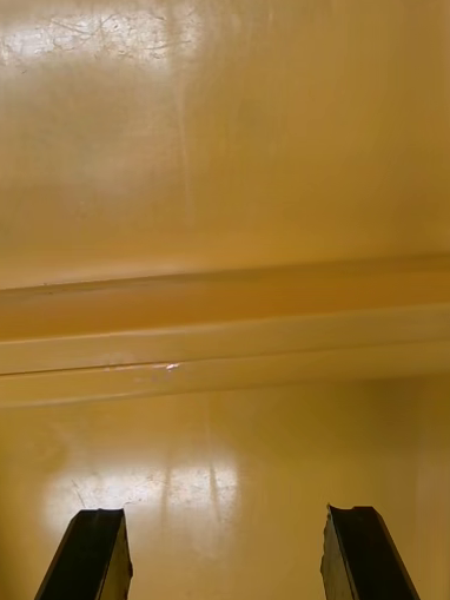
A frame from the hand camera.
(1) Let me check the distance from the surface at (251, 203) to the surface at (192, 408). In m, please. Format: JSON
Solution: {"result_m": 0.119}
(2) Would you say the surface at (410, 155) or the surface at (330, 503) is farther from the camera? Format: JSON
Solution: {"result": "surface at (330, 503)"}
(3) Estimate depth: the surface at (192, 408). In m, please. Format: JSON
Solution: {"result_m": 0.263}
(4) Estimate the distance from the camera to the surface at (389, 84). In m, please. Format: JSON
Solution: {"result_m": 0.214}
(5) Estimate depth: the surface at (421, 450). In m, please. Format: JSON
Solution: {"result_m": 0.269}
